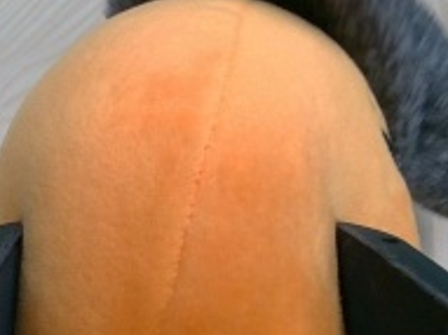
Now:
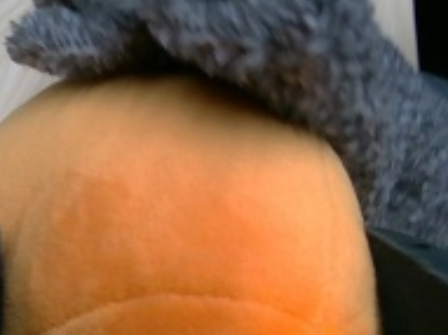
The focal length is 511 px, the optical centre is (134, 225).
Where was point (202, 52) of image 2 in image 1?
moved
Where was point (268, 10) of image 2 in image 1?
moved
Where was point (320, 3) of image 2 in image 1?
moved
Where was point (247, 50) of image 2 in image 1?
moved
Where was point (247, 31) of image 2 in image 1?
moved
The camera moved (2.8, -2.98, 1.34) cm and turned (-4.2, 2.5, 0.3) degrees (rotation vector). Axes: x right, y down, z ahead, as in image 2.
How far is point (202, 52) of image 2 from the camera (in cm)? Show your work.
Same point in image 1: it moved, so can't triangulate
Estimated depth ~ 10.4 cm
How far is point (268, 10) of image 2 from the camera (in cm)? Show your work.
Same point in image 1: it moved, so can't triangulate
Estimated depth ~ 9.9 cm
